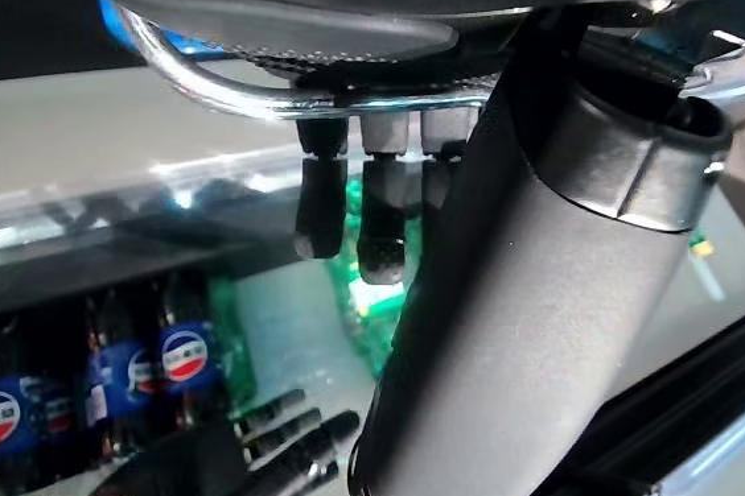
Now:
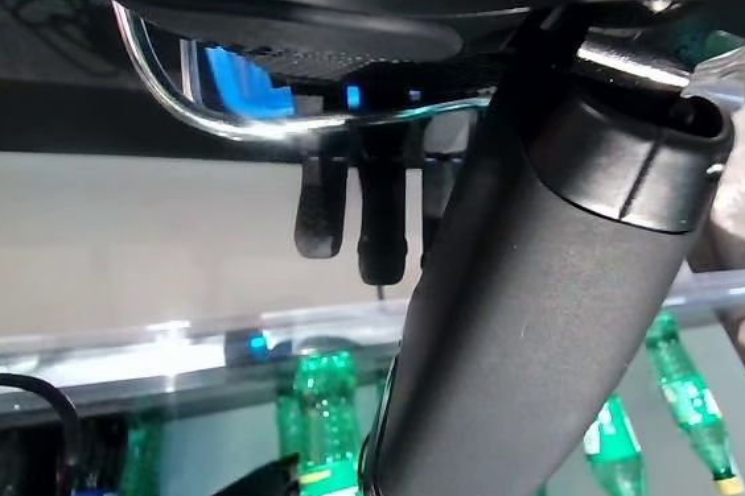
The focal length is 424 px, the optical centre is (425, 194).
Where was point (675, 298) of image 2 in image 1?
hidden
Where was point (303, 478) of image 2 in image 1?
hidden
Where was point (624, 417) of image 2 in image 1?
hidden
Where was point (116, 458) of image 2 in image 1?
[200, 302]
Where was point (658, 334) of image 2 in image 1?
hidden
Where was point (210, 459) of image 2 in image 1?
[272, 305]
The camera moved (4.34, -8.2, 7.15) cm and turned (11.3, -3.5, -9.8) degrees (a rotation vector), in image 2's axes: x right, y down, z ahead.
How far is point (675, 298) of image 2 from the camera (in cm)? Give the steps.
In image 1: hidden, so can't triangulate
Depth by eye ≈ 56.3 cm
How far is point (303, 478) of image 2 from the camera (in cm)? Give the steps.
In image 1: hidden, so can't triangulate
Depth by eye ≈ 36.2 cm
